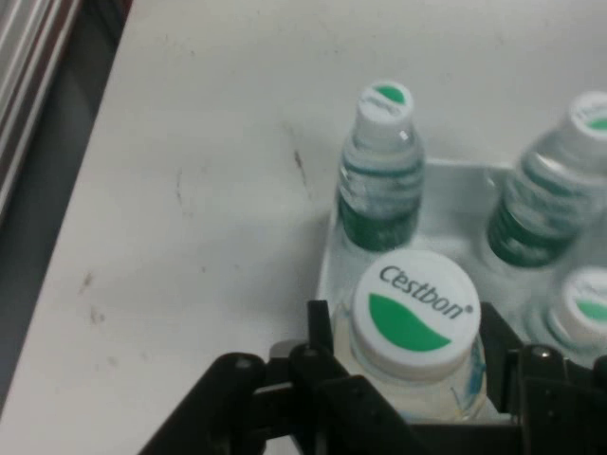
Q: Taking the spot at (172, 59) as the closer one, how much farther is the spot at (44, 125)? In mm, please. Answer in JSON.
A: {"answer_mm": 121}
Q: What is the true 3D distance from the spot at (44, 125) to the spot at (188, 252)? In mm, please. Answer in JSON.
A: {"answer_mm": 358}
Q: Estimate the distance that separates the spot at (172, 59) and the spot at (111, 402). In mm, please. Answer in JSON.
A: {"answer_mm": 359}
